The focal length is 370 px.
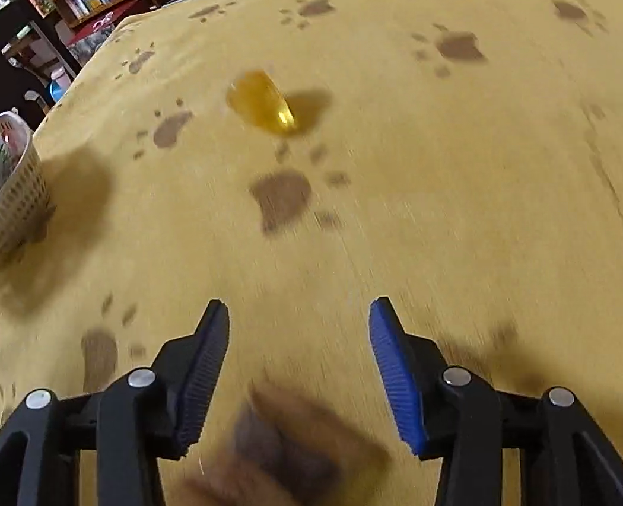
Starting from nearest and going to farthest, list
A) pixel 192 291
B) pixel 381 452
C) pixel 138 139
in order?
pixel 381 452, pixel 192 291, pixel 138 139

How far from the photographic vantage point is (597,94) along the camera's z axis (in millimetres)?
177

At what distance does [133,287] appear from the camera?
0.719 feet

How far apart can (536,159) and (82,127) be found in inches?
16.97

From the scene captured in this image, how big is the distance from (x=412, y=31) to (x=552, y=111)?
138mm

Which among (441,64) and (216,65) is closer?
(441,64)

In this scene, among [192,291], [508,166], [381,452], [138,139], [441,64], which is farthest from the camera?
[138,139]

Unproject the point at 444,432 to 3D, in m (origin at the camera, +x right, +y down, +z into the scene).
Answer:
(0.028, 0.039, 0.068)

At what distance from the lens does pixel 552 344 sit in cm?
13.5

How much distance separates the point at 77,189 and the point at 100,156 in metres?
0.04

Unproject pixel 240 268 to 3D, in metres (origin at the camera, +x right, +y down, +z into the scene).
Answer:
(-0.040, 0.009, 0.202)

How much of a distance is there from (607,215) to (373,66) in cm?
19.4

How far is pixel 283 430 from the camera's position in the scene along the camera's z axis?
0.510ft

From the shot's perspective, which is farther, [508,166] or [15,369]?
[15,369]

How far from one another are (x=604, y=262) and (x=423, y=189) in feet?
0.35

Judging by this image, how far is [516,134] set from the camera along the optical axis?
0.19 m

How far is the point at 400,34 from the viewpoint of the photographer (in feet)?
0.84

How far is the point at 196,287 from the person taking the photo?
0.20 m

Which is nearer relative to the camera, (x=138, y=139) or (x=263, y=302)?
(x=263, y=302)

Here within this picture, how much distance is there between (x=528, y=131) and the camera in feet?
0.60

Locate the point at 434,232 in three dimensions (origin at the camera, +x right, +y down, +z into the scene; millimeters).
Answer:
(62, -10, 178)

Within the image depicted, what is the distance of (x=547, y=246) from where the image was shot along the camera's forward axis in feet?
0.51

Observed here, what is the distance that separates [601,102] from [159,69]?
1.376 ft
